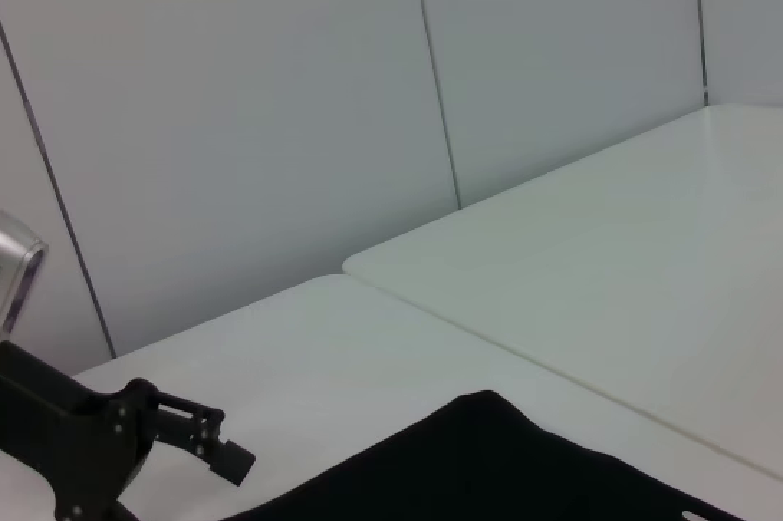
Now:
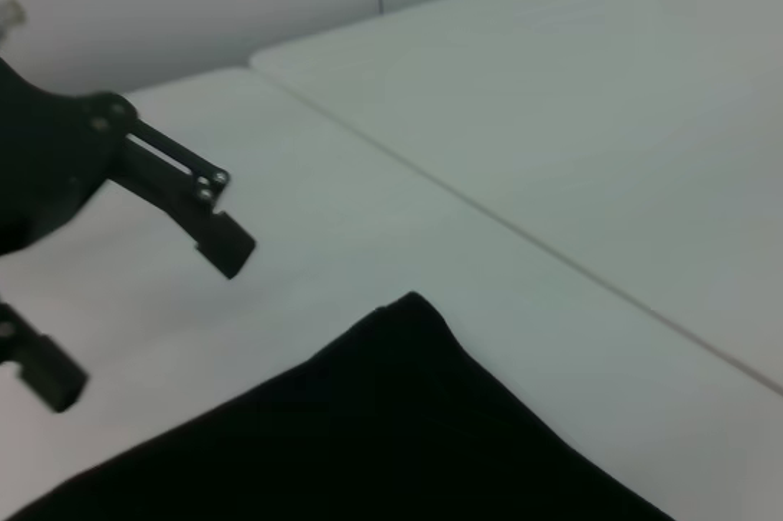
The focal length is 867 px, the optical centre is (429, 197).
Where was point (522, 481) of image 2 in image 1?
out of view
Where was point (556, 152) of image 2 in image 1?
[651, 321]
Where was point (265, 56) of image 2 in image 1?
[355, 259]
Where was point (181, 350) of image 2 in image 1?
out of view
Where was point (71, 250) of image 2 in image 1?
[191, 466]
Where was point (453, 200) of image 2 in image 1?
[554, 379]
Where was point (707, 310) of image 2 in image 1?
out of view
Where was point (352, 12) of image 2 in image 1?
[432, 208]
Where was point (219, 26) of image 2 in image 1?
[310, 236]
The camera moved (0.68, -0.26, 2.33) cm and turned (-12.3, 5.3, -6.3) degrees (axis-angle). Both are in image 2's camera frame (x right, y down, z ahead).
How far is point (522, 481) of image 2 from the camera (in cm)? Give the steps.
In image 1: out of view, so can't triangulate
Estimated depth ≈ 37.4 cm
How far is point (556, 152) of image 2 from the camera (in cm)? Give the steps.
In image 1: (651, 321)
Lens distortion: small
With the camera's turn undone = (651, 321) rotated by (12.3, -5.3, 6.3) degrees = (561, 152)
Shift in x = 561 - 556 = 5 px, too small to triangulate
Estimated depth ≈ 64.4 cm
